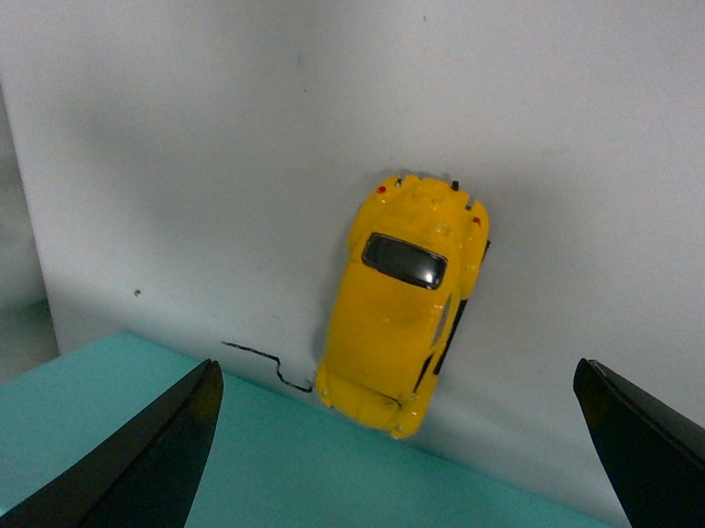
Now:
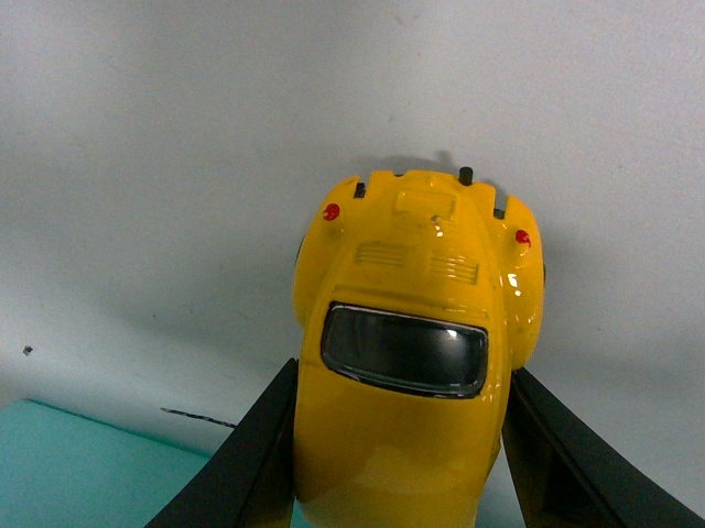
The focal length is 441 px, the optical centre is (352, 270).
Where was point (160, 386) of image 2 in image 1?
[225, 323]
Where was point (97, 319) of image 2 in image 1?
[193, 271]
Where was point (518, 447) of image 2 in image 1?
on the gripper
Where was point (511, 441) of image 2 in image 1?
on the gripper
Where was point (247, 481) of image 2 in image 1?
on the gripper
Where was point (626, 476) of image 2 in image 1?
on the gripper
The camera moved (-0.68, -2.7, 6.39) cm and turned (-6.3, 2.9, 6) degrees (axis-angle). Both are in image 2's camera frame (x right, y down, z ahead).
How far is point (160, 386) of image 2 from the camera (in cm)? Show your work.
In image 1: (225, 323)
Lens distortion: small
With the camera's turn undone = (225, 323) rotated by (6.3, -2.9, -6) degrees = (205, 289)
Shift in y = 289 − 386 = -97 px
Pixels from centre = 289 − 270 = 19 px
Depth = (focal length × move down − pixels from centre × move ahead) ÷ shift = (441 × (-2.7) − 19 × 6.39) ÷ (-97) = (-1190.7 − 121.41) ÷ (-97) = -1312.11 ÷ (-97) = 13.5 cm
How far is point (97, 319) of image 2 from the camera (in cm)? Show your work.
In image 1: (193, 271)
Lens distortion: small
With the camera's turn undone = (193, 271) rotated by (6.3, -2.9, -6) degrees = (165, 240)
Shift in y = 240 − 319 = -79 px
Pixels from centre = 240 − 270 = -30 px
Depth = (focal length × move down − pixels from centre × move ahead) ÷ shift = (441 × (-2.7) − (-30) × 6.39) ÷ (-79) = (-1190.7 − (-191.7)) ÷ (-79) = -999 ÷ (-79) = 12.6 cm
